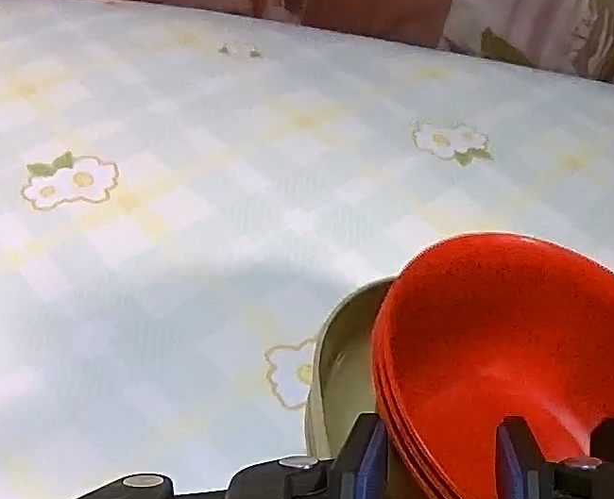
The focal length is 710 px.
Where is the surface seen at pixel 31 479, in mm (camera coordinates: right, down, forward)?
(-95, 75, 217)

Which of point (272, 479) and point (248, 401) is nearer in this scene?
point (272, 479)

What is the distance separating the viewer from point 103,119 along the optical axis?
1.159 ft

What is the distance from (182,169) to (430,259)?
0.18 m

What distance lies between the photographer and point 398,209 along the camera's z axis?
0.34m

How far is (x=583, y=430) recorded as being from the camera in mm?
208

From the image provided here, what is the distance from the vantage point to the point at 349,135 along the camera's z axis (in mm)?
374

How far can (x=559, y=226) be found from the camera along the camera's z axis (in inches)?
13.62

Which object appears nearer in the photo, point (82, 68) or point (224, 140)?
point (224, 140)

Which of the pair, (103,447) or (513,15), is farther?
(513,15)

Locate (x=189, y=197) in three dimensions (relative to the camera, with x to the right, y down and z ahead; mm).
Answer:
(-54, -24, 322)

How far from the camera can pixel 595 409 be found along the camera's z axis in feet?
0.69

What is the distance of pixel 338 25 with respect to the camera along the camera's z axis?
55.1 centimetres

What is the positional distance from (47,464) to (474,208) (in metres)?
0.23

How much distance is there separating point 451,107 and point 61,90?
0.23 metres

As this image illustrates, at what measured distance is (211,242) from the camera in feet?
1.00

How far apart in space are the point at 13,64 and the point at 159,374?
22.9 cm

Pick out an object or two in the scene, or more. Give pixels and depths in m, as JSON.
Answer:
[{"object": "olive plate", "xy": [343, 373], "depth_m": 0.207}, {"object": "pale checked tablecloth", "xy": [74, 241], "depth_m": 0.293}]
